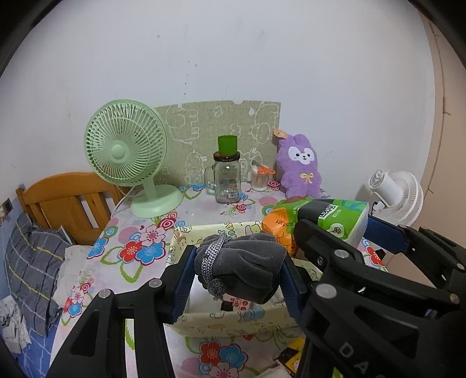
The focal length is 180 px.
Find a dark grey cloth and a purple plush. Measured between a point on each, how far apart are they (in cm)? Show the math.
Dark grey cloth: at (248, 263), depth ~ 9.3 cm
Purple plush: at (296, 158), depth ~ 50.8 cm
Offset in the image plane ~ 24.8 cm
Depth offset = 50.8 - 9.3 = 41.5 cm
Straight-line distance = sqrt(offset in the image plane**2 + depth offset**2) = sqrt(24.8**2 + 41.5**2) = 48.3 cm
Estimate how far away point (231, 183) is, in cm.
48.2
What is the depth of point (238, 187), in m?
0.501
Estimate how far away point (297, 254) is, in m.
0.121
